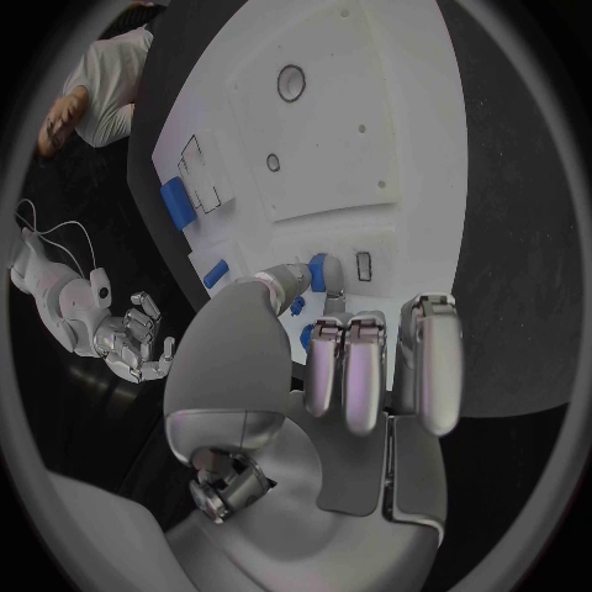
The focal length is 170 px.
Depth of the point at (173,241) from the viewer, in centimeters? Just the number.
31.8

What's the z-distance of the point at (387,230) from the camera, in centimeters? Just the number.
10.5

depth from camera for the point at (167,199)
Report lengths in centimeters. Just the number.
17.4

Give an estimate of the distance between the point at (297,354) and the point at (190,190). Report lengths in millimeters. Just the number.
268

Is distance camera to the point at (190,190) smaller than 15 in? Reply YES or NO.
YES.

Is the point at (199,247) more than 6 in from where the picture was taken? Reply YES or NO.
YES.

